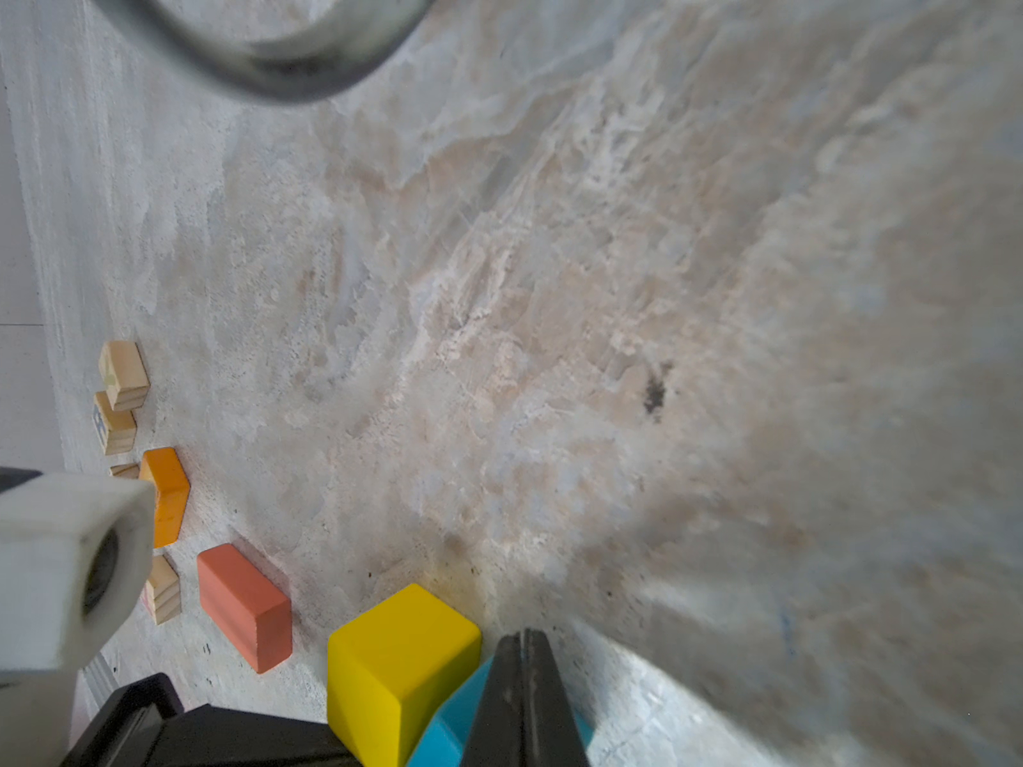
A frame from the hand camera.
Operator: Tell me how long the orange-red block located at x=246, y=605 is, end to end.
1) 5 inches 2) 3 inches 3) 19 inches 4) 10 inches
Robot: 2)
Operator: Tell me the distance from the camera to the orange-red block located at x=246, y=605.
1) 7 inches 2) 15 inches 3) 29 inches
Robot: 1)
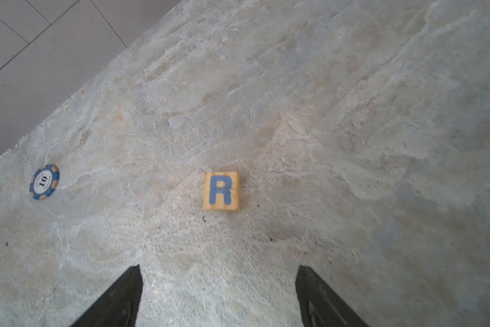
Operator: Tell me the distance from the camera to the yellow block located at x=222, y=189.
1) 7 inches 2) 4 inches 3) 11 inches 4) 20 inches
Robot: 1)
